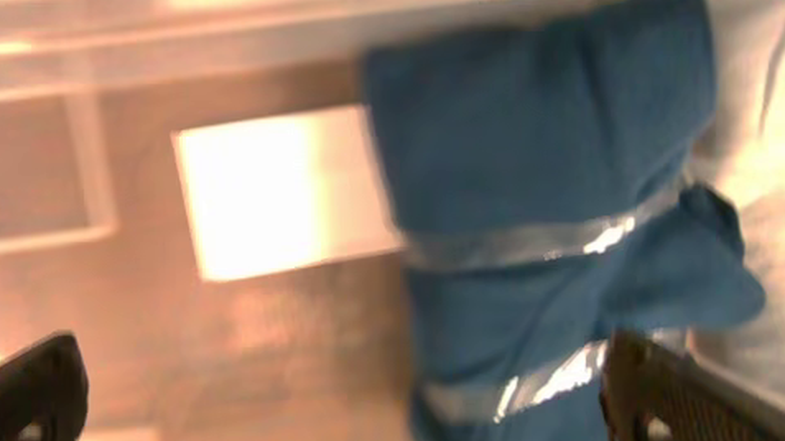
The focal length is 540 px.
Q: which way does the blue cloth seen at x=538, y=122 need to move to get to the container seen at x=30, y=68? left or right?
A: Left.
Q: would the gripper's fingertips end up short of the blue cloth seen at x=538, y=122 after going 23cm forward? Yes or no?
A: No.
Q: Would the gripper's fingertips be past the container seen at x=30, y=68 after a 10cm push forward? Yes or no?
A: No.
